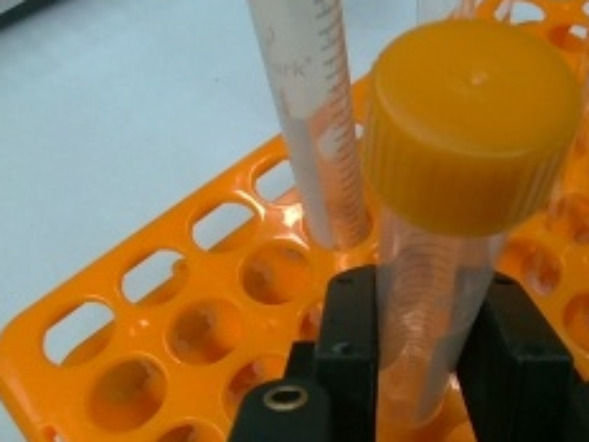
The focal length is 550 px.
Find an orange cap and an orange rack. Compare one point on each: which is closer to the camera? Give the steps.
Orange cap: pixel (473, 113), depth: about 4.8 cm
Orange rack: pixel (128, 361), depth: about 13.0 cm
Comparison: 4.8 < 13.0
Closer to the camera: orange cap
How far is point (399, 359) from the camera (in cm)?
8.3
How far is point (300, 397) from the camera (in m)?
0.069
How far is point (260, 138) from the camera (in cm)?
23.6
